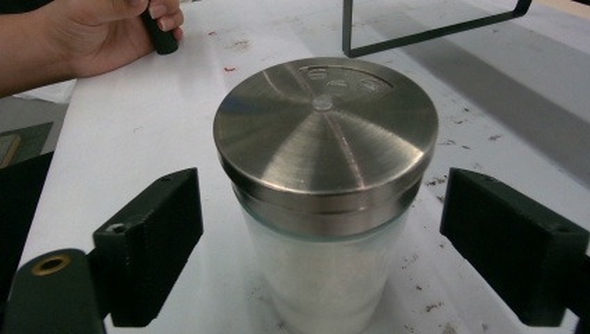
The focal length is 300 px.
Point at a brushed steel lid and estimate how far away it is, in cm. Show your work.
Position in the image: (326, 123)
Edges: (217, 147), (433, 147)
Apparent span = 433 − 217 = 216 px
Real span ≈ 4.2 cm
Depth = focal length × real span ÷ apparent span = 300 × 4.2 ÷ 216 = 5.8 cm
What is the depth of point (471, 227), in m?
0.09
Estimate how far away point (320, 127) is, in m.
0.06
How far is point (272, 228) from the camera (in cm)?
6.4
